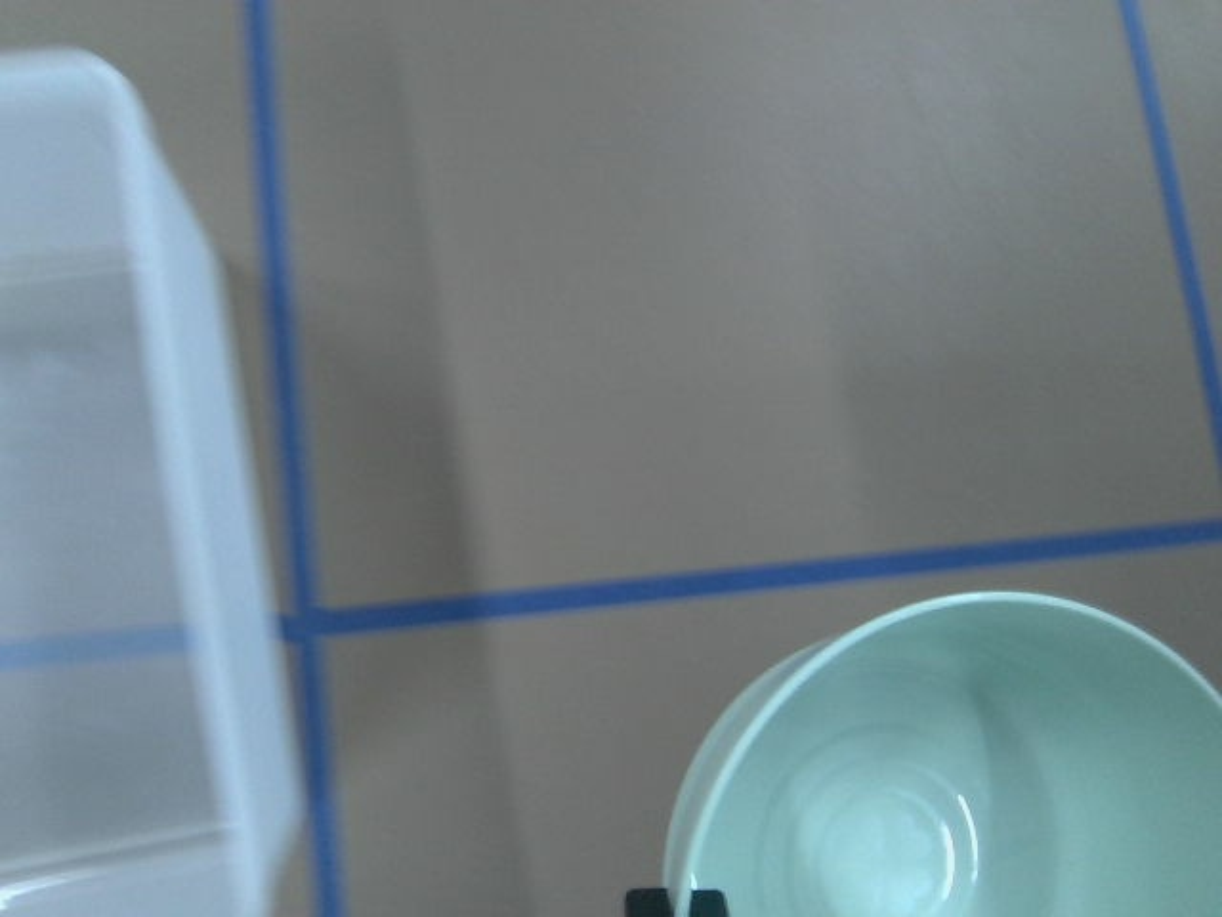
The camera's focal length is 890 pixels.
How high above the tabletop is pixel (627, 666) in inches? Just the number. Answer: 0.0
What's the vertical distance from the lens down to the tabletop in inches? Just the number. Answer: 14.2
